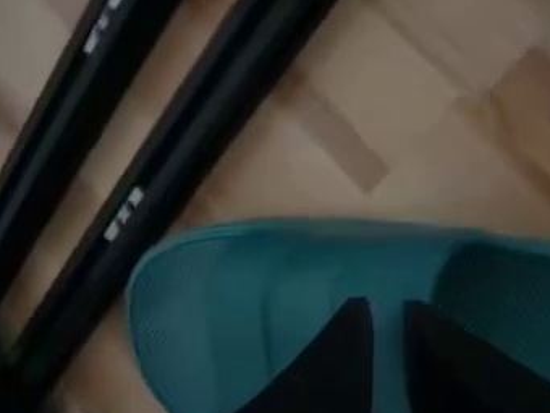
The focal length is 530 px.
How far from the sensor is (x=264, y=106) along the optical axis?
0.200m

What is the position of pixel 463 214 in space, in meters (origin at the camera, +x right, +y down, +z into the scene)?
(0.061, 0.003, 0.164)

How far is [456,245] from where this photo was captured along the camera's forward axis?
13.9 centimetres

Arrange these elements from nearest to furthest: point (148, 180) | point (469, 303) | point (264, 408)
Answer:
point (264, 408)
point (469, 303)
point (148, 180)

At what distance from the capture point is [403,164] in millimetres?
173

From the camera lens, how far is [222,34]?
190 millimetres

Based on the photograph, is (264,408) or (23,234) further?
(23,234)

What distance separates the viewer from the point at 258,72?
0.188 m

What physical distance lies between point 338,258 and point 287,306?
0.025 metres

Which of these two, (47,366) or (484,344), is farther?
(47,366)

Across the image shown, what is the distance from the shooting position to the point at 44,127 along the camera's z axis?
0.795ft

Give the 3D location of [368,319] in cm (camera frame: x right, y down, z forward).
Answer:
(1.7, 2.0, 9.2)

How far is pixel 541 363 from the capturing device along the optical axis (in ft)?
0.469

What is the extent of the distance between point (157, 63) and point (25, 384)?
0.563 ft

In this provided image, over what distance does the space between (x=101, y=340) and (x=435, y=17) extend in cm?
20.2

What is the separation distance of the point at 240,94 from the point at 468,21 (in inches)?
3.18

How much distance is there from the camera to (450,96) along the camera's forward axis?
0.164 m

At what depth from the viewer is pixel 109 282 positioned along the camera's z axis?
0.766 feet

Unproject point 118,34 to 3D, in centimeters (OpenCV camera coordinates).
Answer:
(-5.9, -6.6, 21.5)

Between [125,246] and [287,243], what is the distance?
84 millimetres

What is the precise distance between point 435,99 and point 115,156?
14.1 cm

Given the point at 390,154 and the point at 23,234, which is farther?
the point at 23,234

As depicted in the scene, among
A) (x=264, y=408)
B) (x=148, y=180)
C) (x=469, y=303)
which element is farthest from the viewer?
(x=148, y=180)
